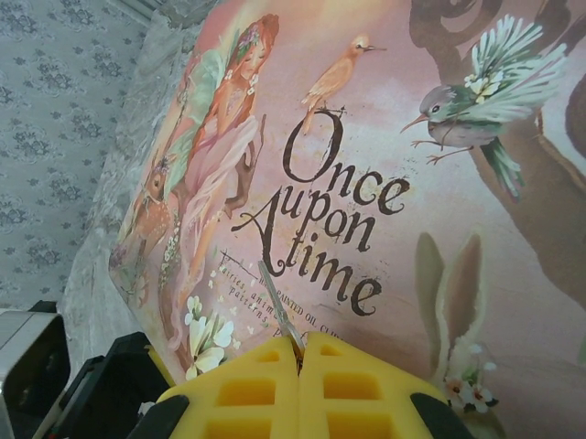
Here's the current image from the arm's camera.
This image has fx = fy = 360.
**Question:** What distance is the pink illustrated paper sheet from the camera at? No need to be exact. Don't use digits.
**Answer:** ninety-five millimetres

